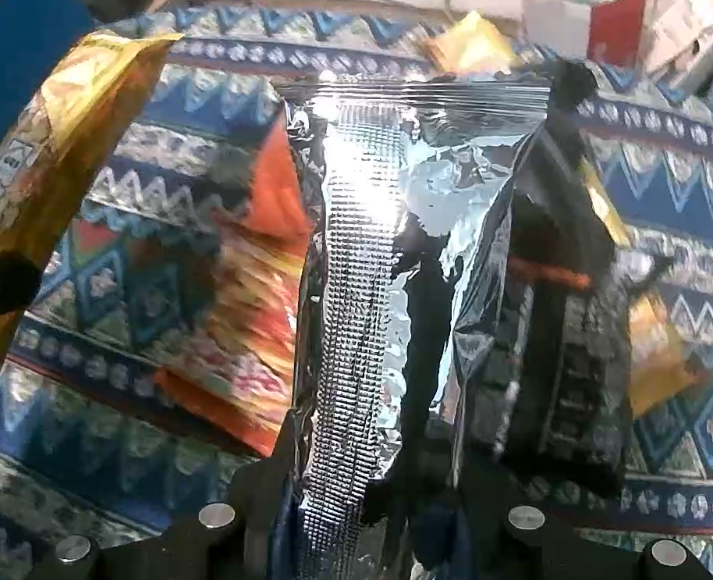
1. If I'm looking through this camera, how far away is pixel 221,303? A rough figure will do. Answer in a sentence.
Its depth is about 175 millimetres.
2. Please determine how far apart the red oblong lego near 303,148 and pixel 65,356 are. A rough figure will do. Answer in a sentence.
This image doesn't seem to have a red oblong lego in it.
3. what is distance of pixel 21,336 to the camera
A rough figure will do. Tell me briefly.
Close to 210 millimetres.
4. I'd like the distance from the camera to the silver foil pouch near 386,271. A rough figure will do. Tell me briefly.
76 millimetres from the camera.
